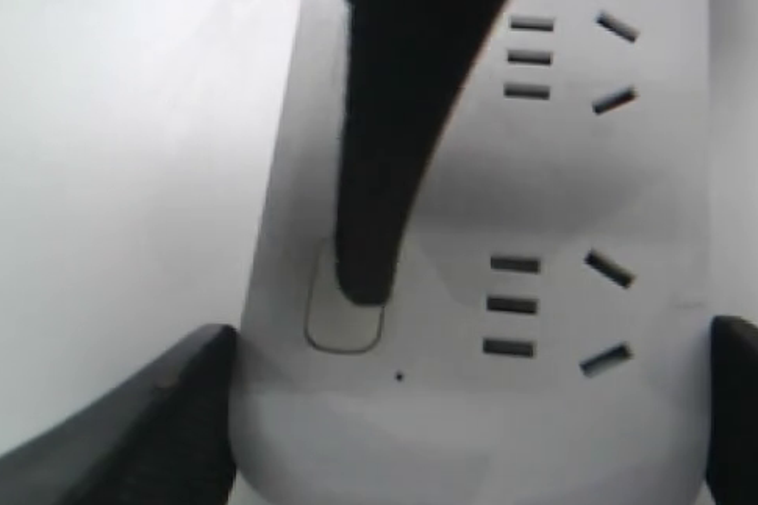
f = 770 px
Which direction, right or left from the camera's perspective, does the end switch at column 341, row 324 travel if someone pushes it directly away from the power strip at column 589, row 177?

left

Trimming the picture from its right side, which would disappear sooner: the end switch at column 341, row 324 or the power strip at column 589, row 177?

the power strip

